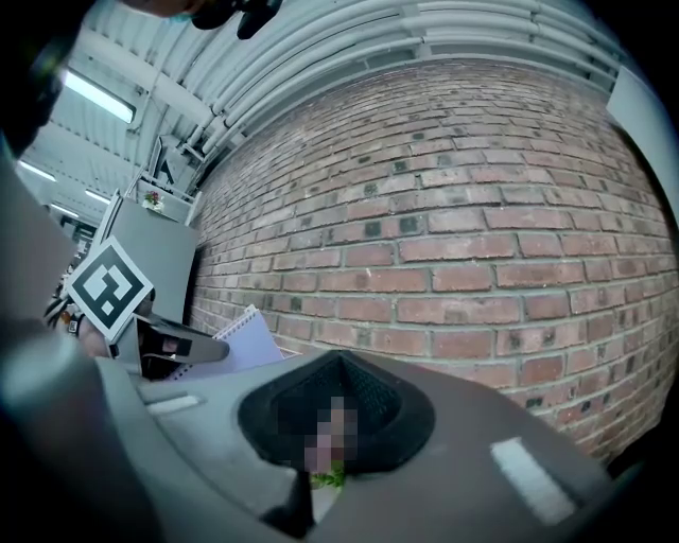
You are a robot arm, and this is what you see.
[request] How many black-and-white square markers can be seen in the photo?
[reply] There is one black-and-white square marker.
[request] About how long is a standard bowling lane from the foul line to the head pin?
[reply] About 18 metres (60 feet)
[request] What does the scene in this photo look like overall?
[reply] It is a wide, fisheye view of an indoor space with a large brick wall and pale pipes running along the ceiling. On the left there are bright ceiling lights, a grey panel, a black-and-white square marker and a spiral-bound notebook. Grey gripper parts with a black piece in the middle fill the bottom of the view.
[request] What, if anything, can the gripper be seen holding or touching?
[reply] It's unclear, because the area by the black piece is pixelated, with only a bit of something green showing below it.
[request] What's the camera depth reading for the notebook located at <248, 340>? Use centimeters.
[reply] About 20.8 centimetres
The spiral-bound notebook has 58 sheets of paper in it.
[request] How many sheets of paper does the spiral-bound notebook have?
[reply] The spiral-bound notebook has 58 sheets.
